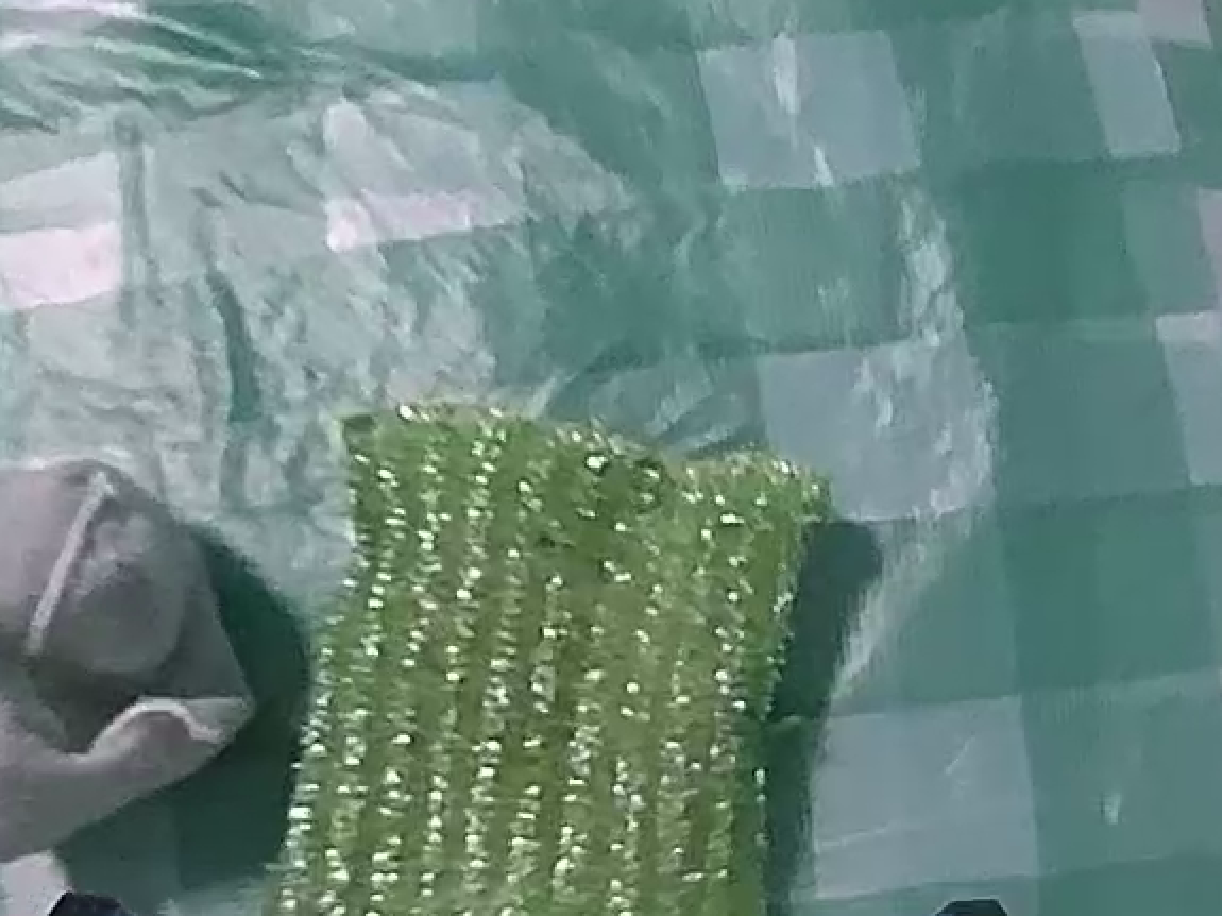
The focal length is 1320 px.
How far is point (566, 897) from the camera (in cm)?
19.1
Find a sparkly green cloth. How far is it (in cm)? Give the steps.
Position in the image: (517, 887)
Opposite edges: (307, 730), (763, 802)
Size in pixels = sqrt((763 - 307)**2 + (802 - 730)**2) = 462 px
Real size ~ 7.1 cm
Depth = focal length * real size / size in pixels = 1320 * 7.1 / 462 = 20.3 cm
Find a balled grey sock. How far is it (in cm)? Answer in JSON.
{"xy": [56, 647], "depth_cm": 18.1}
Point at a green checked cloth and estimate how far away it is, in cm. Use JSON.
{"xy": [1191, 207], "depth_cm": 20.0}
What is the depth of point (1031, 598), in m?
0.197
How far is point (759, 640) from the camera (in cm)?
19.0
